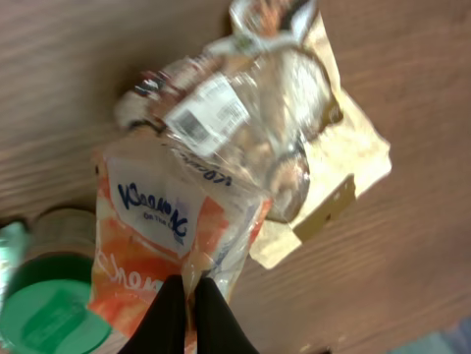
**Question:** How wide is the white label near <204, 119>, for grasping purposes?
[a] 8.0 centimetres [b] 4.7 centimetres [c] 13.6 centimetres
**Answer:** b

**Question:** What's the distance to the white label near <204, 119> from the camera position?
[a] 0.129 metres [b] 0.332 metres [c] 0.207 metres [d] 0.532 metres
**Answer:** c

